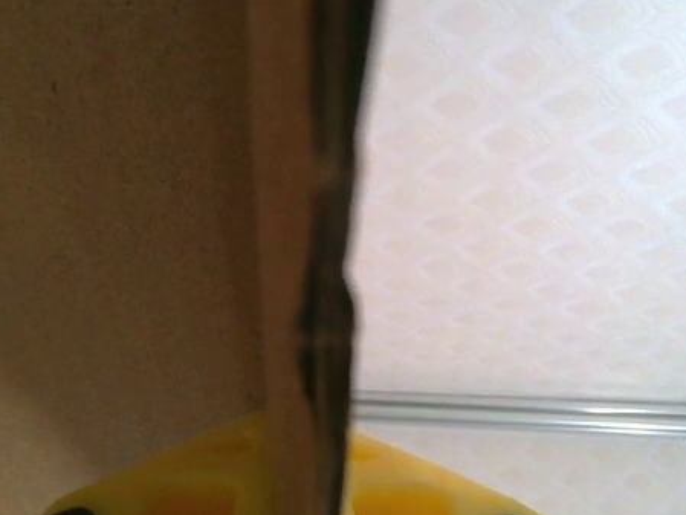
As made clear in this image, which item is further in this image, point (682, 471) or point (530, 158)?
point (682, 471)

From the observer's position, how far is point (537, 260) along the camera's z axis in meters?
0.540

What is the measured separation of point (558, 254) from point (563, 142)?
0.134 m

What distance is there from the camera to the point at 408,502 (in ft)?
0.235

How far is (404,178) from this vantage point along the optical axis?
0.465 metres

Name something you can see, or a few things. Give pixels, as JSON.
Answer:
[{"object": "paper box", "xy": [35, 174]}]

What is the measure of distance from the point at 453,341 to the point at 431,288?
0.117 metres

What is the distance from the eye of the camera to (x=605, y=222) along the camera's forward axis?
0.490 metres

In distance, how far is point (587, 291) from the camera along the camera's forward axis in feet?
1.881

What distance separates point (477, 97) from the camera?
1.306ft

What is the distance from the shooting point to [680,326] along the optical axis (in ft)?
2.020

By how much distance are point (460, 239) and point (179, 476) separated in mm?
471

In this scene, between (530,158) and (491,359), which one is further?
(491,359)

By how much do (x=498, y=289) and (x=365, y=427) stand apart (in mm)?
326

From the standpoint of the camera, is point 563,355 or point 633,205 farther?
point 563,355

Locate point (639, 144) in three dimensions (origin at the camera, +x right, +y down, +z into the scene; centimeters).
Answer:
(19.9, -7.6, 42.1)

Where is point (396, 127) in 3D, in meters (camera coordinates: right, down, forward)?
(0.037, -0.091, 0.425)

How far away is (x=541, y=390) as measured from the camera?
77.3 centimetres
